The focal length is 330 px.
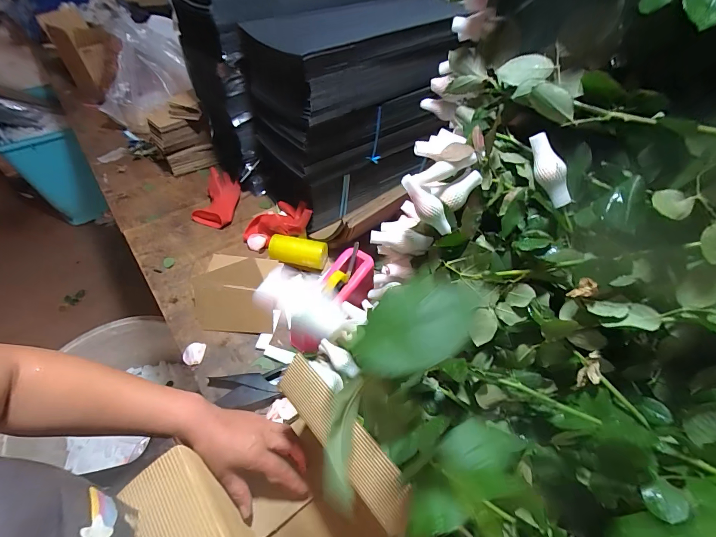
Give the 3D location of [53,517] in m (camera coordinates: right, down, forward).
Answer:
(-0.187, 0.153, 0.203)

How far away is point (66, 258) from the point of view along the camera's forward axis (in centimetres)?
198.8

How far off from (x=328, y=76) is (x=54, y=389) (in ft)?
1.87

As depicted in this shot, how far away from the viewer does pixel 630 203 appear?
32.0 cm

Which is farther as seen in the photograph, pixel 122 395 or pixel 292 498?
pixel 292 498

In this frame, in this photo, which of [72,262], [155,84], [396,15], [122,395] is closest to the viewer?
[122,395]

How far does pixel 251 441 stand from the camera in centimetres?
42.5

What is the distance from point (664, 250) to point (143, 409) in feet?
1.90

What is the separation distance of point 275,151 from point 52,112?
6.329 feet

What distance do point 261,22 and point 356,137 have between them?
268 mm

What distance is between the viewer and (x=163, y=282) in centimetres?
72.4

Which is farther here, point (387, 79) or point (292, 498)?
point (387, 79)

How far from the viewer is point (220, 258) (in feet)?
2.34

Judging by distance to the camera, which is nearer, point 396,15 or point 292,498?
point 292,498

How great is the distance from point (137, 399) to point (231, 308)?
0.937 feet

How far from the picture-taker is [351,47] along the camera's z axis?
564 millimetres

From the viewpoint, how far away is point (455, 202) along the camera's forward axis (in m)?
0.41

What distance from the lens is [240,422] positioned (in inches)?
17.47

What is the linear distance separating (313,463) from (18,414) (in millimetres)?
348

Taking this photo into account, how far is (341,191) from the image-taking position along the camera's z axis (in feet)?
2.61

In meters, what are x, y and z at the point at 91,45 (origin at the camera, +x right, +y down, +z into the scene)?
(-1.030, -0.862, 1.280)

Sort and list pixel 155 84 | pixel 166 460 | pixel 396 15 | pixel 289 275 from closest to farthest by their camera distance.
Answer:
pixel 166 460, pixel 289 275, pixel 396 15, pixel 155 84

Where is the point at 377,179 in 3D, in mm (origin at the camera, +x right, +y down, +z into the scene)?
(49, -229, 850)
